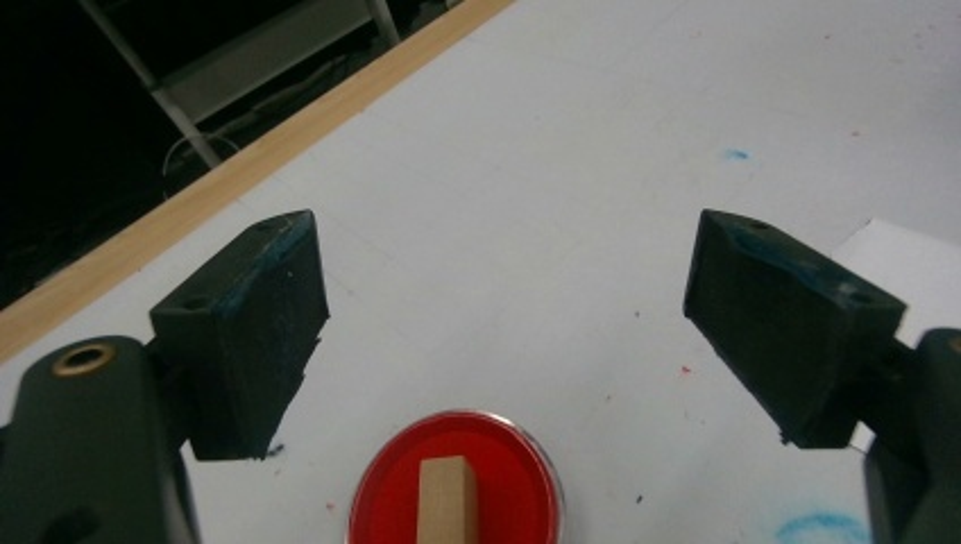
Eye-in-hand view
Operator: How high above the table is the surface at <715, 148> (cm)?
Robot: The surface at <715, 148> is 0.0 centimeters above the table.
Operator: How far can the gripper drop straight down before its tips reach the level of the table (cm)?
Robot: The tool tip's height over the table is 11.7 centimeters.
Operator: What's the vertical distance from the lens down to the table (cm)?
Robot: The camera is 19.6 centimeters above the table.
